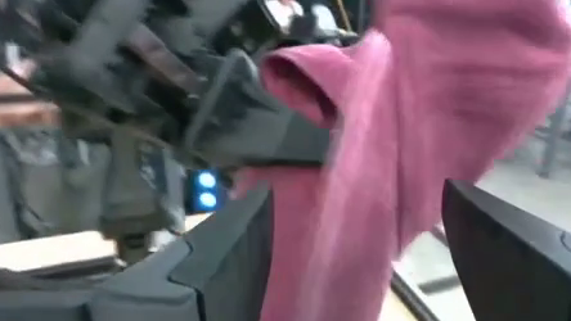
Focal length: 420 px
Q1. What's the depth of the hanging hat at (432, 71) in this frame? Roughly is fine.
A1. The hanging hat at (432, 71) sits about 153 mm away.

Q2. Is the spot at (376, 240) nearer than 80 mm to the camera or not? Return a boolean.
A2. False

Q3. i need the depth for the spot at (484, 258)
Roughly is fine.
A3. It's about 82 mm away.

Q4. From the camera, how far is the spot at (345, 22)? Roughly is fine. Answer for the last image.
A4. Around 5163 mm.

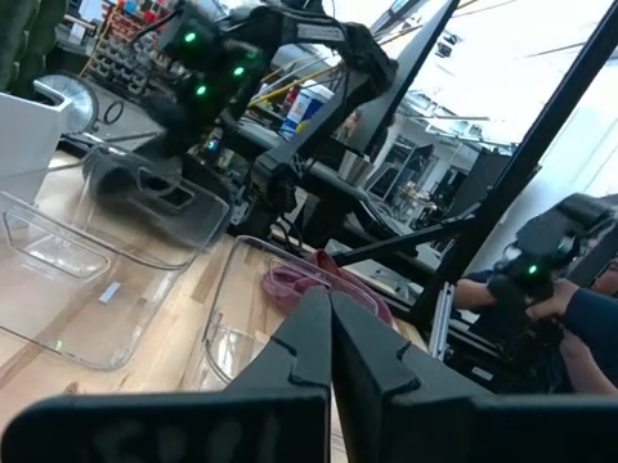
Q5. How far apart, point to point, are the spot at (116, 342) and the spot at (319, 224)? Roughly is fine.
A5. I'd say 629 mm.

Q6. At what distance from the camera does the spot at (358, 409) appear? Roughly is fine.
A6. The spot at (358, 409) sits about 76 mm away.

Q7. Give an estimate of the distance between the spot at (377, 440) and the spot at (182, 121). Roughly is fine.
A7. Straight line: 553 mm.

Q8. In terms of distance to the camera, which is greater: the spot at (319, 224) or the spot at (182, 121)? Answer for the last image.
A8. The spot at (319, 224), by depth.

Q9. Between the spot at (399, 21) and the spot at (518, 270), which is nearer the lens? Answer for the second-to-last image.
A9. The spot at (518, 270) is in front.

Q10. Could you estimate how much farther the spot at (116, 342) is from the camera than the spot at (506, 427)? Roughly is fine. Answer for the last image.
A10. Depth difference is 252 mm.

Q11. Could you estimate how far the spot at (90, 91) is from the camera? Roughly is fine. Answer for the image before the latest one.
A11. Approximately 178 mm.

